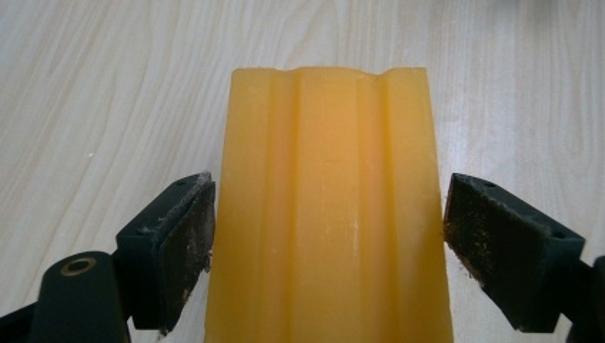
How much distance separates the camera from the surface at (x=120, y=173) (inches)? 7.8 inches.
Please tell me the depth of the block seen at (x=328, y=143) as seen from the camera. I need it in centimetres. 10.2 centimetres.
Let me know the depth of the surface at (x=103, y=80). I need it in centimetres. 21.7 centimetres.
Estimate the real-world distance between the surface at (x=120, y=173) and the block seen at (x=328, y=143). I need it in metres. 0.157 metres.
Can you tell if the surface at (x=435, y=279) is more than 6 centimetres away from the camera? Yes.
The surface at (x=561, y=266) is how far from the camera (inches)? 2.5 inches.
